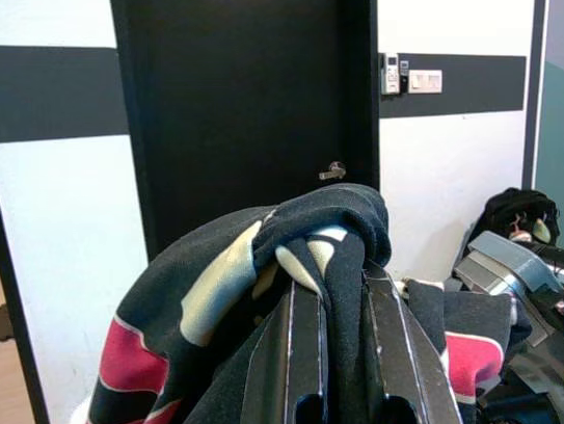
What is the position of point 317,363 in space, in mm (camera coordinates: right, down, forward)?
(6, 25, 69)

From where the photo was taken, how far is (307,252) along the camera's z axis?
90 mm

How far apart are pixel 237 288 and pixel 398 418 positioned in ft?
0.144

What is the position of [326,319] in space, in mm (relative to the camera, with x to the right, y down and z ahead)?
(9, 20, 80)

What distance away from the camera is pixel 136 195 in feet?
3.628

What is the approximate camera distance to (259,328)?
3.45 inches

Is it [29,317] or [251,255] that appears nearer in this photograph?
[251,255]

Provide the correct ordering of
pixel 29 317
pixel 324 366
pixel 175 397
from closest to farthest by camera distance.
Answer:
pixel 324 366, pixel 175 397, pixel 29 317

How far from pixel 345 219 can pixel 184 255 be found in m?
0.043

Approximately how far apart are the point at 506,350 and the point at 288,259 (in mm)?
65

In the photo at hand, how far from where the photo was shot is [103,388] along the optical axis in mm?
113

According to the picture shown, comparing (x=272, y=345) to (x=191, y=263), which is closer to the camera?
(x=272, y=345)

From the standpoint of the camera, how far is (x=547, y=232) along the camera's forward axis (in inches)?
58.24

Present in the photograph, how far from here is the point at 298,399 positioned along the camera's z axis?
6.4 cm

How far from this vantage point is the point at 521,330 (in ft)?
0.408

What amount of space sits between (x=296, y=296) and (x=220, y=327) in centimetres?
2.5

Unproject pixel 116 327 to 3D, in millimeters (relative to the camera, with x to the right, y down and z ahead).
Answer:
(-44, 31, 113)

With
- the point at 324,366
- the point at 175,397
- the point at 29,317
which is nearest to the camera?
the point at 324,366

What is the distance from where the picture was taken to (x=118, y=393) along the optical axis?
4.34 inches

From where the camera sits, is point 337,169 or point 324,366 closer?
point 324,366

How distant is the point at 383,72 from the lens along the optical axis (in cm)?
133.0
